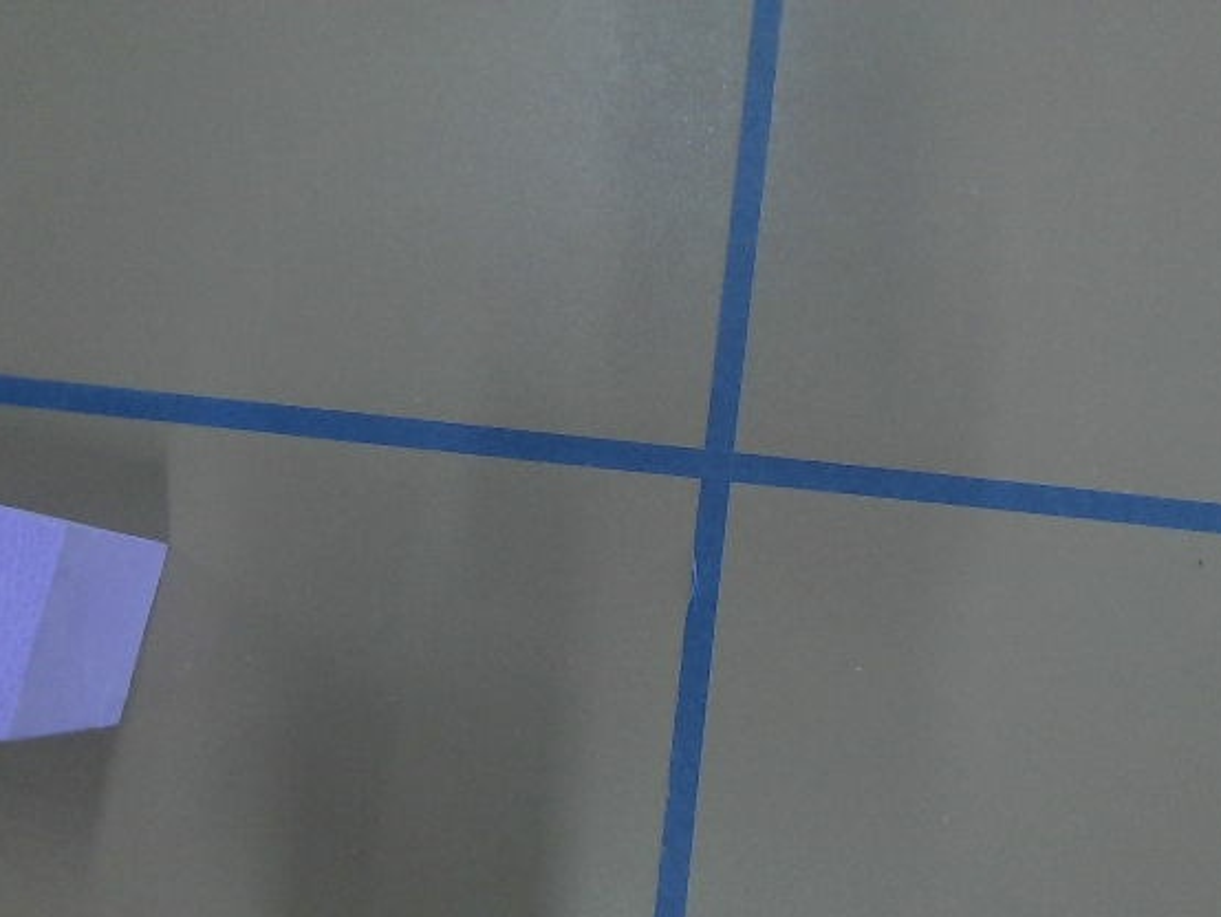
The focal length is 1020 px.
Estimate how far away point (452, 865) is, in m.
0.330
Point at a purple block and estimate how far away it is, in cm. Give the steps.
Pixel: (36, 640)
Edge pixels: (8, 740), (58, 519)
Apparent span = √((58 - 8)² + (740 - 519)²) = 227 px
Actual span ≈ 6.1 cm
Depth = focal length · actual span / apparent span = 1020 · 6.1 / 227 = 27.4 cm
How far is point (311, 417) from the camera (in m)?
0.341
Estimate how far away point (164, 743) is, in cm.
33.2
